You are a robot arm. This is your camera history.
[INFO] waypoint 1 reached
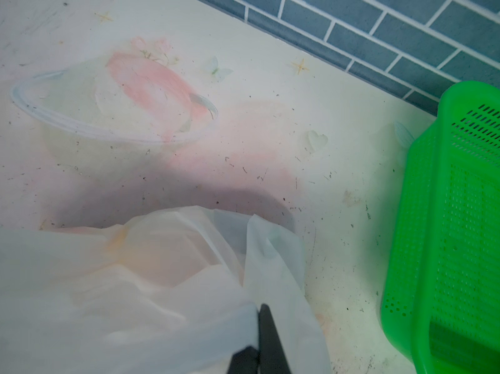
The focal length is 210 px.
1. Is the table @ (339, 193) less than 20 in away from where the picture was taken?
yes
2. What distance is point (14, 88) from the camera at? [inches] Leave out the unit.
11.8
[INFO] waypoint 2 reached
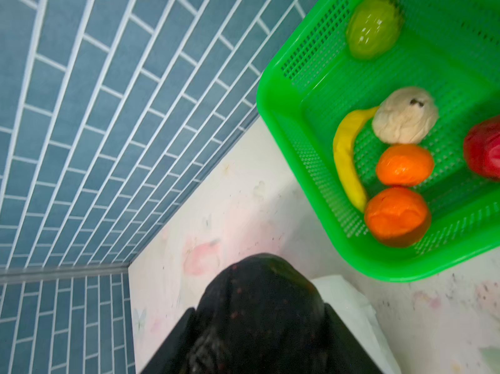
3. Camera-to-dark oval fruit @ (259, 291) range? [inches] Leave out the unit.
3.0
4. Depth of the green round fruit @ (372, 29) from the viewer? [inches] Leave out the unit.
12.1
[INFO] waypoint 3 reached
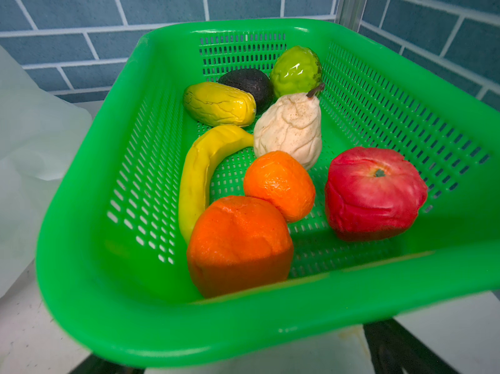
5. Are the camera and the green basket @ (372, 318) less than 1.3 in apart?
no
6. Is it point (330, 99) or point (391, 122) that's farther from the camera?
point (330, 99)
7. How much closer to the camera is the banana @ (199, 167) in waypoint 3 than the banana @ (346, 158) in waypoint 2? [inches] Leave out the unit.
5.0
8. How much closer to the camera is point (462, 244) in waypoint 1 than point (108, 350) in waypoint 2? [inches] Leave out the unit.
16.5
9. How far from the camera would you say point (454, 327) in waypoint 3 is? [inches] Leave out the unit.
5.6
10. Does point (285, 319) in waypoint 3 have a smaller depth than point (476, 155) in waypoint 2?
yes
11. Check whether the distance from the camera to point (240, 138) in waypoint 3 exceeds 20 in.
no
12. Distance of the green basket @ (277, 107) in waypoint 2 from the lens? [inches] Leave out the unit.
15.9
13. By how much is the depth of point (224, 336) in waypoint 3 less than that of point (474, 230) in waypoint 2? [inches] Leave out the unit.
5.1
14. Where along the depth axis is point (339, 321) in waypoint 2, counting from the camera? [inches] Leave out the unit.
3.1
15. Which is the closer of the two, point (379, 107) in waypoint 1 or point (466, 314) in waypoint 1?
point (466, 314) in waypoint 1
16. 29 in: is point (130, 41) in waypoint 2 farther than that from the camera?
no
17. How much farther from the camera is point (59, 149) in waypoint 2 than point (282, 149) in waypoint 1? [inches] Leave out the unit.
4.7
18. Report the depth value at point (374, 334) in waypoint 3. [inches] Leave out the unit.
3.2
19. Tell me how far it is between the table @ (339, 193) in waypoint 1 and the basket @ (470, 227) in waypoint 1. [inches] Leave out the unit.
8.8
